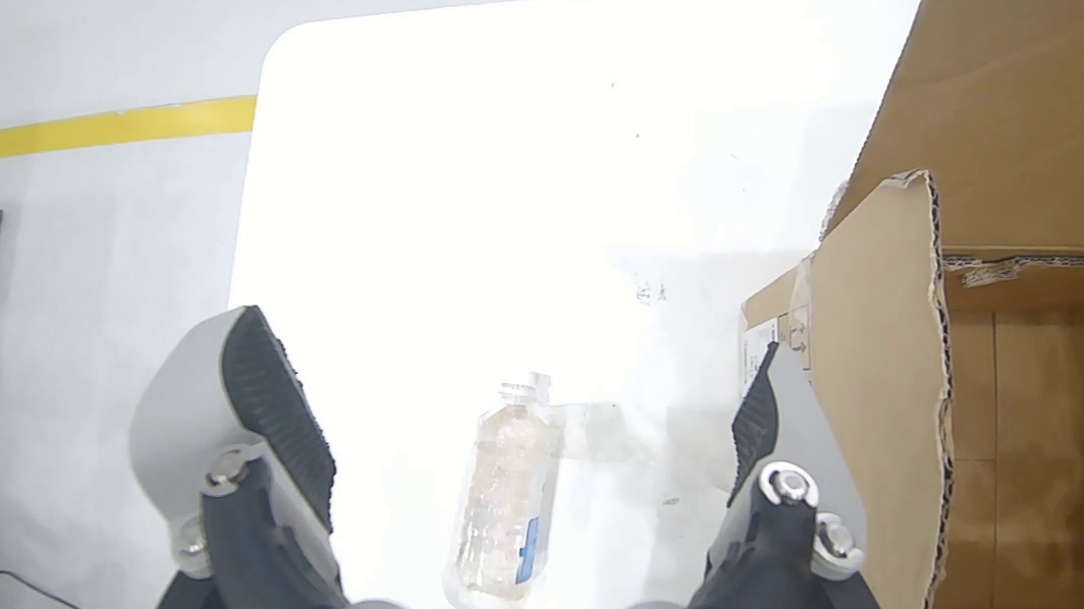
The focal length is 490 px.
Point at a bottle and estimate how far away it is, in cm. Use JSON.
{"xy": [494, 545], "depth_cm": 40.6}
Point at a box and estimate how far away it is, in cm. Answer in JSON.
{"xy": [1051, 366], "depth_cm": 33.4}
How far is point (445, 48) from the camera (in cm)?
46.5
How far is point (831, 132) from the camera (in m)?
0.388
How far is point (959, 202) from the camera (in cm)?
19.8
